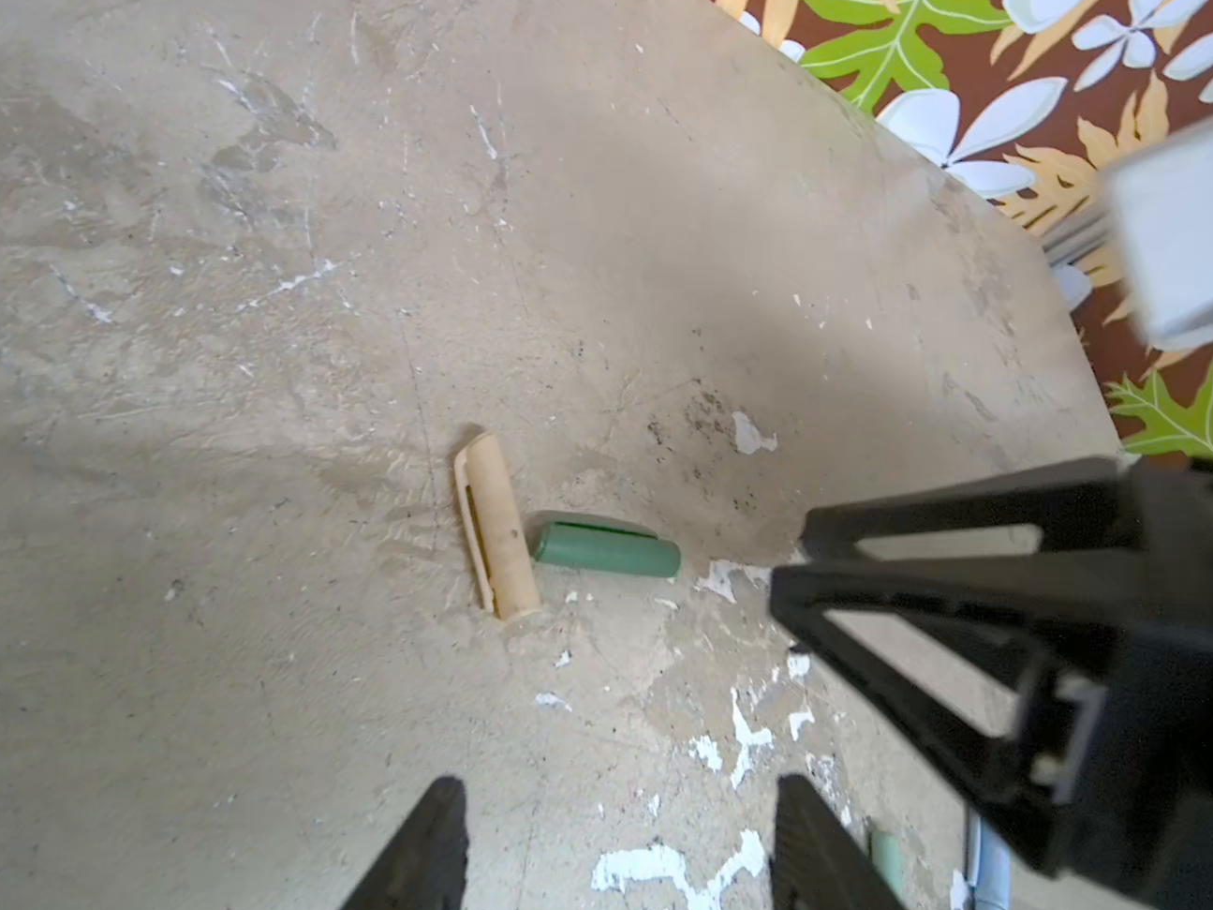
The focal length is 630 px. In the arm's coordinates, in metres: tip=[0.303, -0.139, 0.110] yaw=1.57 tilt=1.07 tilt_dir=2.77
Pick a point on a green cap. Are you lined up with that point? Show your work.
Green cap: at (606, 551)
Where the gripper would land, going straight down: (405, 824)
Error right in the picture ≈ 0.055 m
Error up in the picture ≈ 0.078 m
Picture right, in the arm's axes = (cos(yaw), sin(yaw)) = (cos(1.57), sin(1.57)) = (0.001, 1.000)
Picture up, in the arm's axes = (-sin(yaw), cos(yaw)) = (-1.000, 0.001)
Move = error right × picture right + error up × picture up = 0.055 × (0.001, 1.000) + 0.078 × (-1.000, 0.001) = (-0.078, 0.055) m
New position = tip + move = (0.303, -0.139) + (-0.078, 0.055) = (0.225, -0.084) m
Distance to move = √((-0.078)² + 0.055²) = 0.095 m
Lined up (within 0.02 m)? 0.095 ≥ 0.02, so no
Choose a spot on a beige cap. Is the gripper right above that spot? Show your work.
Beige cap: at (494, 524)
Where the gripper would land, going straight down: (405, 824)
Error right in the picture ≈ 0.012 m
Error up in the picture ≈ 0.078 m
Picture right, in the arm's axes = (cos(yaw), sin(yaw)) = (cos(1.57), sin(1.57)) = (0.001, 1.000)
Picture up, in the arm's axes = (-sin(yaw), cos(yaw)) = (-1.000, 0.001)
Move = error right × picture right + error up × picture up = 0.012 × (0.001, 1.000) + 0.078 × (-1.000, 0.001) = (-0.078, 0.012) m
New position = tip + move = (0.303, -0.139) + (-0.078, 0.012) = (0.225, -0.127) m
Distance to move = √((-0.078)² + 0.012²) = 0.079 m
Lined up (within 0.02 m)? 0.079 ≥ 0.02, so no
